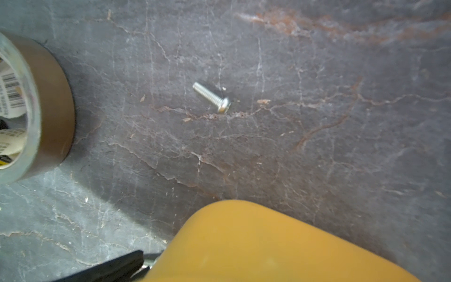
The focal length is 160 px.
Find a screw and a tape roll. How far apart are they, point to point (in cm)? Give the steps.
Screw: pixel (223, 103), depth: about 9.5 cm
Tape roll: pixel (38, 72), depth: about 9.9 cm
Gap in the image plane: about 11.8 cm
Depth gap = 9.9 - 9.5 = 0.4 cm
Total distance = sqrt(gap in the image plane^2 + depth gap^2) = sqrt(11.8^2 + 0.4^2) = 11.8 cm
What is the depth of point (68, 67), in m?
0.113
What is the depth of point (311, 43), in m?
0.082
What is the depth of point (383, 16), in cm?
7.5
